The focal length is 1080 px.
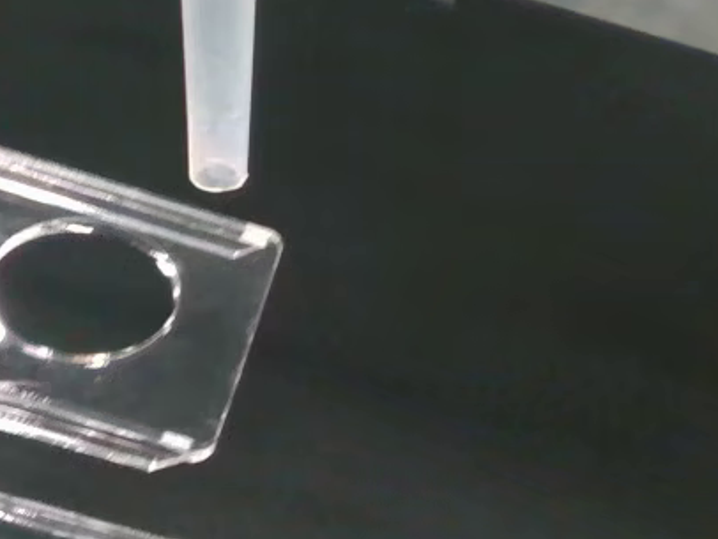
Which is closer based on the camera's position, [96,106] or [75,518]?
[75,518]

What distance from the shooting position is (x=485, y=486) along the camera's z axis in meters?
0.487

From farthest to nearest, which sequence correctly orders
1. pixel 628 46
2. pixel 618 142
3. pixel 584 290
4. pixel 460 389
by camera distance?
1. pixel 628 46
2. pixel 618 142
3. pixel 584 290
4. pixel 460 389

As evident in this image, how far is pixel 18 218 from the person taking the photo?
275mm

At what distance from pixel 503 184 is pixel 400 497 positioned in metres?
0.237

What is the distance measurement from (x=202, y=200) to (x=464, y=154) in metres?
0.172

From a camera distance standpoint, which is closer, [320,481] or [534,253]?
[320,481]

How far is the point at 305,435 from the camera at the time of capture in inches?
18.97

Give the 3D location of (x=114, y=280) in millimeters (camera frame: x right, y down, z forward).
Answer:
(-117, 5, 518)

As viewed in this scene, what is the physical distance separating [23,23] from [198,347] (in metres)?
0.443

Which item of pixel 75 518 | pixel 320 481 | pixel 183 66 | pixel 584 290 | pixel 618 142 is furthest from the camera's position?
pixel 618 142

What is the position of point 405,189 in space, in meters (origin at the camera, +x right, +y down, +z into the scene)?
(0.027, -0.046, 0.617)

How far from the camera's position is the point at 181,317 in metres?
0.266

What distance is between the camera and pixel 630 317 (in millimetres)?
589

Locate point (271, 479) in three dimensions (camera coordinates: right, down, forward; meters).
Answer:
(-0.037, 0.089, 0.462)

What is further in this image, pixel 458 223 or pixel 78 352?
pixel 458 223

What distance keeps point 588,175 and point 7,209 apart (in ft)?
1.502

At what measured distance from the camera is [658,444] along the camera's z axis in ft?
1.739

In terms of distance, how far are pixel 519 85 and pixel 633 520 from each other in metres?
0.328

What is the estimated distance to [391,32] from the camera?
73.0cm

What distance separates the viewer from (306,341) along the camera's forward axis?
1.703 ft

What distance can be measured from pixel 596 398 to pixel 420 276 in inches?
4.27

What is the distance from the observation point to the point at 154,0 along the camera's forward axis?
68.7cm
